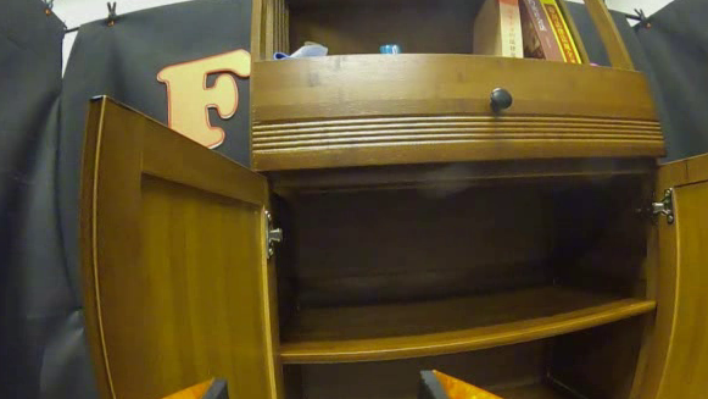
Q1. Please identify which of the shoe cabinet seen at (453, 114) and the spot at (501, 17) is nearest the camera.
A1. the shoe cabinet seen at (453, 114)

Q2. Please identify which of the spot at (430, 164) and the spot at (481, 258) is nearest the camera.
A2. the spot at (430, 164)

Q3. Please identify which of the spot at (163, 166) and the spot at (436, 127) is nearest the camera.
A3. the spot at (163, 166)

Q4. Find the depth of the spot at (557, 370). (Unit: meters)
A4. 0.725 metres

Q5. How far into the scene is the spot at (354, 240), counting from the camera in meters?
A5. 0.747 metres

Q6. What is the true 3D distance from the spot at (501, 17) to the shoe cabinet seen at (453, 114) in meters?
A6. 0.383 metres

Q7. How much distance lies between the spot at (430, 164) and the spot at (354, 240), point to point in meters?
A7. 0.362 metres

